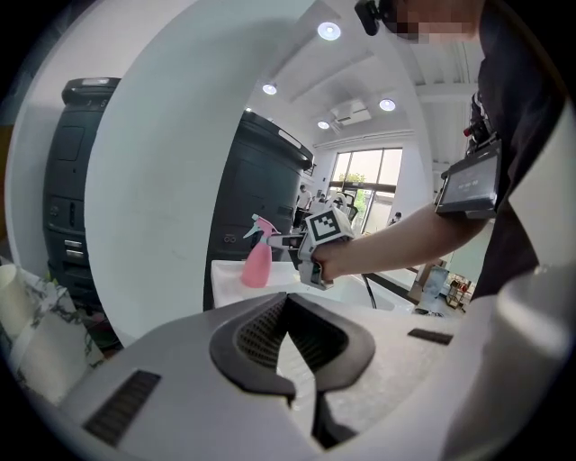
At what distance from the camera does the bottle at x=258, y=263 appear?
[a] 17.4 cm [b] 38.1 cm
[b]
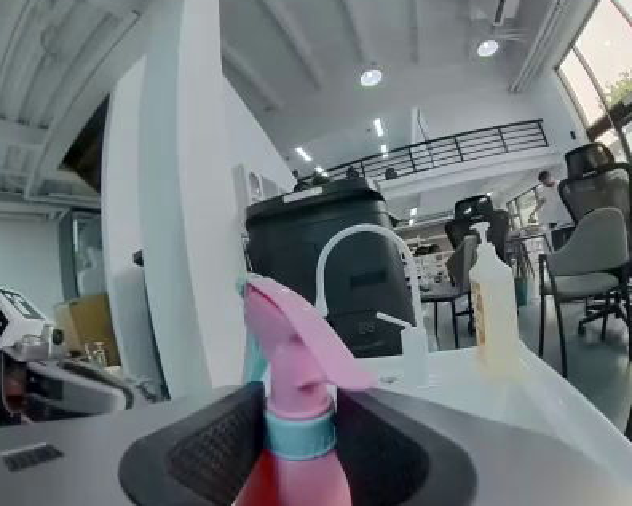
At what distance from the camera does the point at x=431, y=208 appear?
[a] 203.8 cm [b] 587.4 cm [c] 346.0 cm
[b]
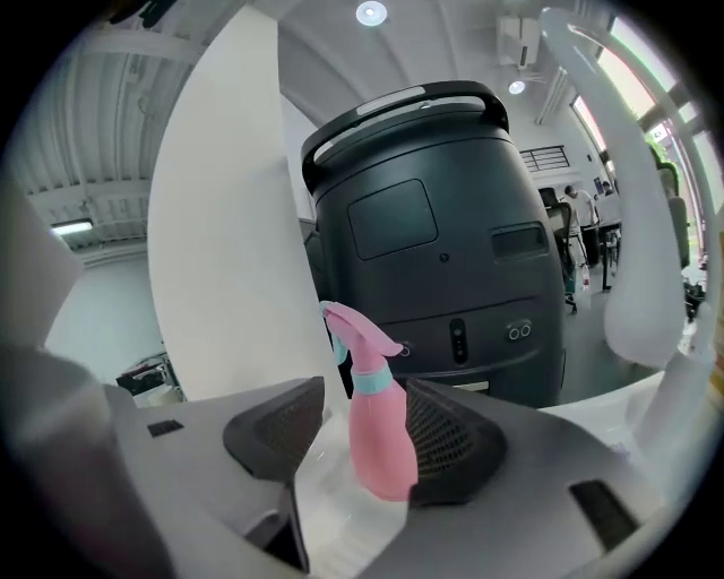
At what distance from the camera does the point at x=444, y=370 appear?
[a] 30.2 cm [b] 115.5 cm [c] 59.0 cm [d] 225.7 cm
[a]
